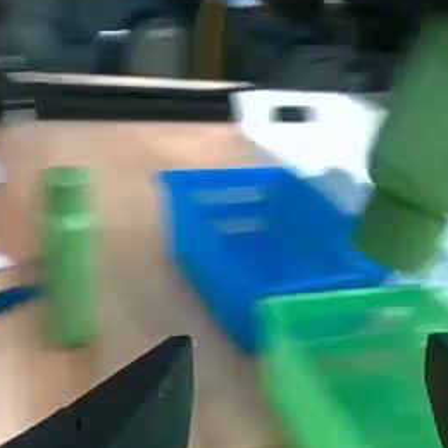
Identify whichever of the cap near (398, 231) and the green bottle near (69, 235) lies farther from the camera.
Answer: The green bottle
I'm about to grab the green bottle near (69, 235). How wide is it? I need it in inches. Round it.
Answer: Approximately 1 in
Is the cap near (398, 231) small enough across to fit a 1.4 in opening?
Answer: Yep
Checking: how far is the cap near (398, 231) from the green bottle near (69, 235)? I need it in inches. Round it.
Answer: Approximately 8 in
